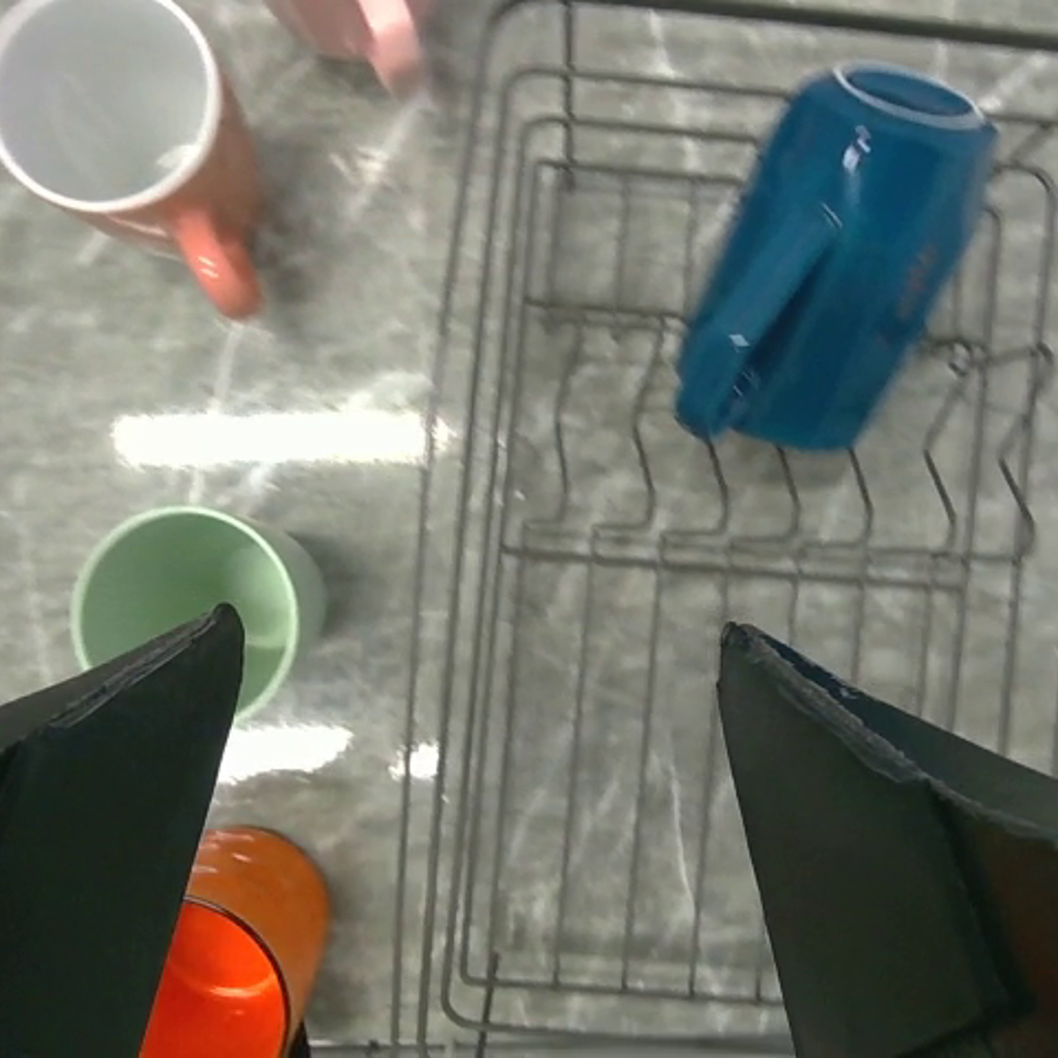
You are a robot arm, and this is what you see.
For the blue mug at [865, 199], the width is 7 cm.
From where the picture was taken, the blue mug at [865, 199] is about 26 cm away.
